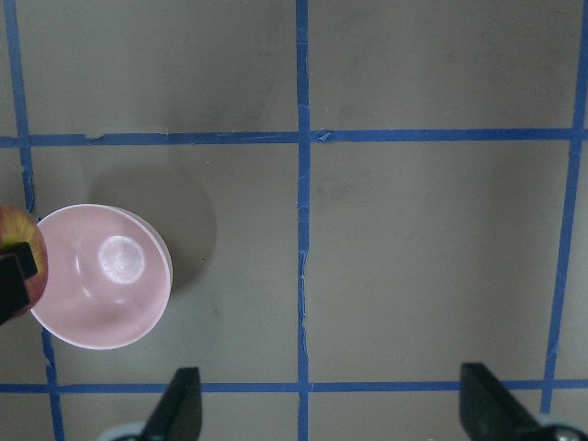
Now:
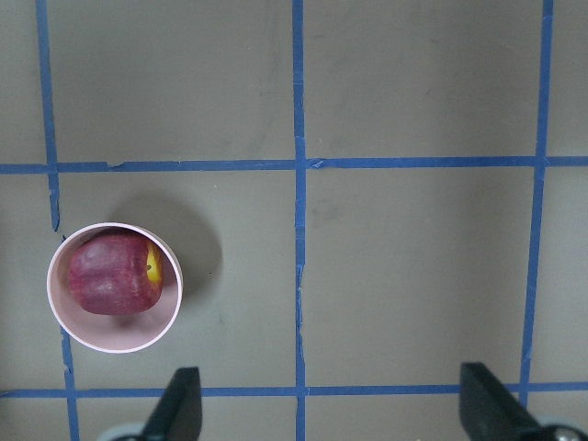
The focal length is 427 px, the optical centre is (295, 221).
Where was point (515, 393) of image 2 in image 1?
[537, 391]
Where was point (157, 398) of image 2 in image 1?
[149, 395]
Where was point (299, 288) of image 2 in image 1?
[303, 277]
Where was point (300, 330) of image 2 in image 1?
[304, 322]
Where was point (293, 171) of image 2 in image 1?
[296, 145]
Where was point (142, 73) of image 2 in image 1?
[123, 31]
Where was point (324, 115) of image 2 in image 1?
[332, 80]
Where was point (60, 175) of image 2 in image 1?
[32, 149]
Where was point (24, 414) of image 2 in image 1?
[4, 411]
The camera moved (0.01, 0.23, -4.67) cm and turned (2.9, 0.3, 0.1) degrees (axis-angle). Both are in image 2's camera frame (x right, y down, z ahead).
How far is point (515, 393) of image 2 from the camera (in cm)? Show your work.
Match in image 1: (537, 391)
Lens distortion: small
With the camera's turn undone = (537, 391) rotated by (-2.9, -0.3, -0.1) degrees = (540, 416)
Disparity in x = 540 - 515 = 25 px
Pixels from centre = 540 - 295 = 245 px
Depth = (focal length * move right - pixels from centre * move ahead) / disparity = (427 * 0.01 - 245 * (-4.67)) / 25 = (4.27 - (-1144.15)) / 25 = 1148.42 / 25 = 45.9 cm
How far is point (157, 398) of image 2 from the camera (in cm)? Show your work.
Match in image 1: (149, 395)
Lens distortion: small
With the camera's turn undone = (149, 395) rotated by (-2.9, -0.3, -0.1) degrees = (144, 421)
Disparity in y = 421 - 398 = 23 px
Pixels from centre = 421 - 221 = 200 px
Depth = (focal length * move down - pixels from centre * move ahead) / disparity = (427 * 0.23 - 200 * (-4.67)) / 23 = (98.21 - (-934)) / 23 = 1032.21 / 23 = 44.9 cm
